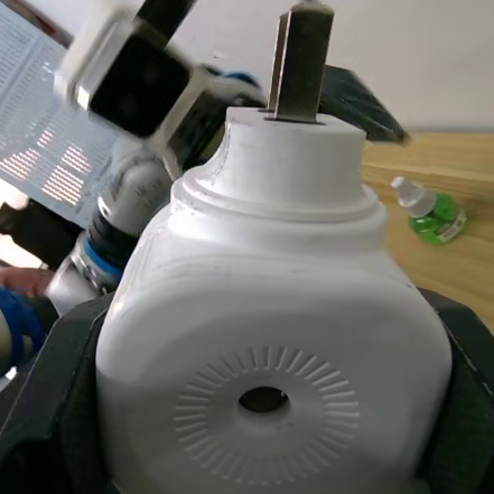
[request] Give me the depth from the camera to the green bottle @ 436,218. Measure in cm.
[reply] 40.9
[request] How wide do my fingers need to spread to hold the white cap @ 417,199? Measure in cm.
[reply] 2.5
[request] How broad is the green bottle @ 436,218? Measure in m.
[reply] 0.039
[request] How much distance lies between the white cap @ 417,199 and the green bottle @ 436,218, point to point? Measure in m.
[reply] 0.027
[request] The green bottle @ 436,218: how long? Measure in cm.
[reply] 7.8
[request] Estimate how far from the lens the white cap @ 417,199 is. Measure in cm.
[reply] 40.5
